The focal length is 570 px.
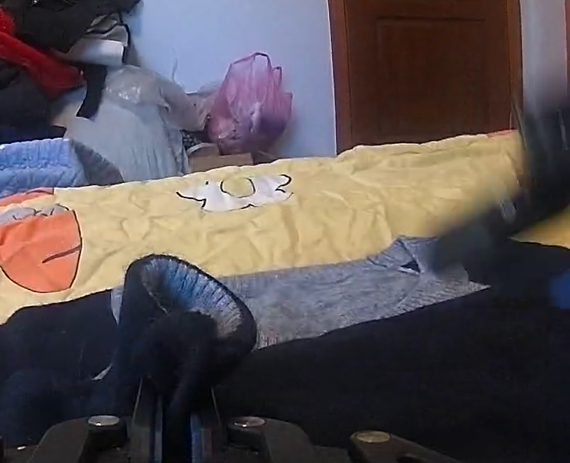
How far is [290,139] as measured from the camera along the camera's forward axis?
2.323 m

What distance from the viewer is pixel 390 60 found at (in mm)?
2284

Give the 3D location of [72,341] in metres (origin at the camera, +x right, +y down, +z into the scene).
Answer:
(-0.103, 0.054, 0.262)

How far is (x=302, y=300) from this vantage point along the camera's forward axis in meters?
0.306

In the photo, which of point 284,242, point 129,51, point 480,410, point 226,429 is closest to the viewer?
point 226,429

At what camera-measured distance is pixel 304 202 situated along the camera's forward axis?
45.3 cm

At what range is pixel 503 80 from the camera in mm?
2410

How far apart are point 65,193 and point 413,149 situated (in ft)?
1.234

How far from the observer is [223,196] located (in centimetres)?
48.5

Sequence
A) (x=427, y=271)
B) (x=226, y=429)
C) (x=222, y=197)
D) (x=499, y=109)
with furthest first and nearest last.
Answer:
(x=499, y=109)
(x=222, y=197)
(x=427, y=271)
(x=226, y=429)

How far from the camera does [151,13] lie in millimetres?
2075

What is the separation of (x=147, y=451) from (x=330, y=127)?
2.314 m

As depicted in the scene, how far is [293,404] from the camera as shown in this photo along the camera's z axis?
197mm

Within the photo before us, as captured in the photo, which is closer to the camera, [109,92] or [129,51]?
[109,92]

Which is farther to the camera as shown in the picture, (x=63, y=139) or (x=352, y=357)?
(x=63, y=139)

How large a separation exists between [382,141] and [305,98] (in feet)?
1.223

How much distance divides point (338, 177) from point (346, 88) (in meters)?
1.840

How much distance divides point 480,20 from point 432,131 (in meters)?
0.552

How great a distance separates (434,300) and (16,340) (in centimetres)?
21.6

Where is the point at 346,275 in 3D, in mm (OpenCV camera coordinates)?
(36, 25, 337)

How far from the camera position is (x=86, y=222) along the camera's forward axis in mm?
435

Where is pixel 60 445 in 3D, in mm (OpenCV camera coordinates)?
(-36, 35, 84)

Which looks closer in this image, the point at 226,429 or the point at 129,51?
the point at 226,429
